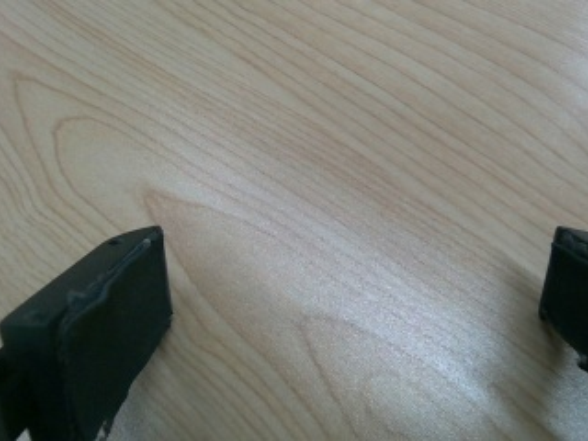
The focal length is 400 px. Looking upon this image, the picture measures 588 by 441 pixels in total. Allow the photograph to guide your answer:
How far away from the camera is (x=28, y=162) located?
0.406 feet

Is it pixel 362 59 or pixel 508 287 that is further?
pixel 362 59

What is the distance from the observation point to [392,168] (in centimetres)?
11.5

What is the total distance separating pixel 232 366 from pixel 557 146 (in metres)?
0.111

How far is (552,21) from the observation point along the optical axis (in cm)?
13.9

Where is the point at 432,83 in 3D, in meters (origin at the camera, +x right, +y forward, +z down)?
(0.046, 0.129, -0.045)

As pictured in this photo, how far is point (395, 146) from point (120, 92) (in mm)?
91

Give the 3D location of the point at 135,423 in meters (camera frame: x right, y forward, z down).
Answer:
(-0.034, 0.089, 0.044)

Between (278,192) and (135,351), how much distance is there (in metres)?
0.056

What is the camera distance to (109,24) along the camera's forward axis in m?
0.151

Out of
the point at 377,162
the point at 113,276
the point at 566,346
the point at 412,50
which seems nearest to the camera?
the point at 113,276

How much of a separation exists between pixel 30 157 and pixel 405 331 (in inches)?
4.69

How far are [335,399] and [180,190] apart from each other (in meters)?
0.069

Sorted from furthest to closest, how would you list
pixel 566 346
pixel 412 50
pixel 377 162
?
pixel 412 50, pixel 377 162, pixel 566 346

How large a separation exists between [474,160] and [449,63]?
0.133 feet

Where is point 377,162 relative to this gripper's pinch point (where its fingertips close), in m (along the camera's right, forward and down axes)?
(0.009, 0.004, -0.023)

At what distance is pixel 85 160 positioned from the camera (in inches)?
4.83

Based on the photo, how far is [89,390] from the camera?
0.206 ft

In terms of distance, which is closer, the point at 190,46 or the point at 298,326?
the point at 298,326

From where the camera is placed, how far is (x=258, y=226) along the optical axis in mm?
109

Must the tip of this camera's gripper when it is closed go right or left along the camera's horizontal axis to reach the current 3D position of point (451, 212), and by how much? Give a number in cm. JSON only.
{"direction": "right", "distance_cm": 2.7}

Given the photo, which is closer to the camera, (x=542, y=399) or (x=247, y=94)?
(x=542, y=399)

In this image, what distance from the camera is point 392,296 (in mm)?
98

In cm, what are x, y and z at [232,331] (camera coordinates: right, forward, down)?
(-1.4, 9.6, 2.7)

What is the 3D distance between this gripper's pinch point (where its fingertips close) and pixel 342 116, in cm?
4.1

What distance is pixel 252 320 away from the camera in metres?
0.097

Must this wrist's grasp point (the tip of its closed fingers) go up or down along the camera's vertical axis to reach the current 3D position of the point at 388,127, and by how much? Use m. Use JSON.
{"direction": "up", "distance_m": 0.035}
